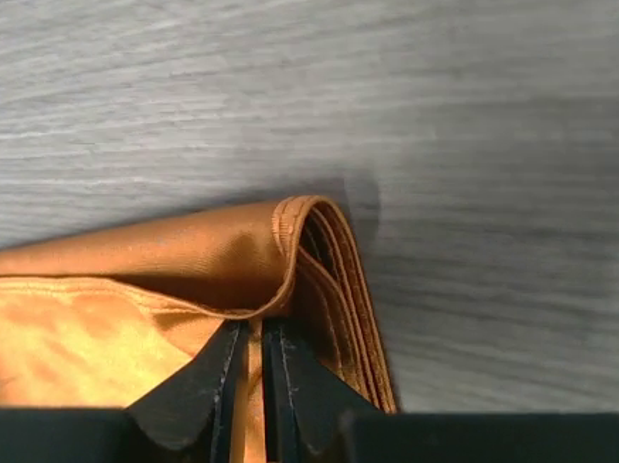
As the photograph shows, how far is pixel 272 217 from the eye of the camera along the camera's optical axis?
0.134 meters

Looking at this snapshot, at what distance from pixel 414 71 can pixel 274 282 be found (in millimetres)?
61

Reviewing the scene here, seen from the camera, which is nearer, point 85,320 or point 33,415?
point 33,415

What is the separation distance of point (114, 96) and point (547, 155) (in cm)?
11.6

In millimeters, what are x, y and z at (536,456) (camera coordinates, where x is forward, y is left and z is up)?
(33, -14, -14)

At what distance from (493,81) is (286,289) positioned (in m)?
0.064

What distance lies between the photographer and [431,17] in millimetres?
105

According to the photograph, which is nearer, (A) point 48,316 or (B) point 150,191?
(B) point 150,191

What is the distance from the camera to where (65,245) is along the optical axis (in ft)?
0.624

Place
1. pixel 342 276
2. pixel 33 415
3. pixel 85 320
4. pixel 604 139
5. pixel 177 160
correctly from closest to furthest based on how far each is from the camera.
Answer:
pixel 33 415 → pixel 604 139 → pixel 342 276 → pixel 177 160 → pixel 85 320

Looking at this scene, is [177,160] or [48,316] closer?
[177,160]

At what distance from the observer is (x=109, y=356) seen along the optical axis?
20.4cm

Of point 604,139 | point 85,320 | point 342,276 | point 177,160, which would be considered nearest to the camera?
point 604,139

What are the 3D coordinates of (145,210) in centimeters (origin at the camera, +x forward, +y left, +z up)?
(16.7, 5.1, 0.6)

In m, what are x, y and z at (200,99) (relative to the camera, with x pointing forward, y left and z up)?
(0.141, 0.028, 0.033)

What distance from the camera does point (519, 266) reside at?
0.112m

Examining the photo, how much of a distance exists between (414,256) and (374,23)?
0.160ft

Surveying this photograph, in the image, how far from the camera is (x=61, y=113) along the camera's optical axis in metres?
0.174

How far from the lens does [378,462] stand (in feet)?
0.115

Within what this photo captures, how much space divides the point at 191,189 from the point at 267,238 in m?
0.031

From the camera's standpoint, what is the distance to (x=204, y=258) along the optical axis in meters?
0.150

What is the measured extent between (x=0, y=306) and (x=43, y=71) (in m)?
0.115

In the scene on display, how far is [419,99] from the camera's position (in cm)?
11.1
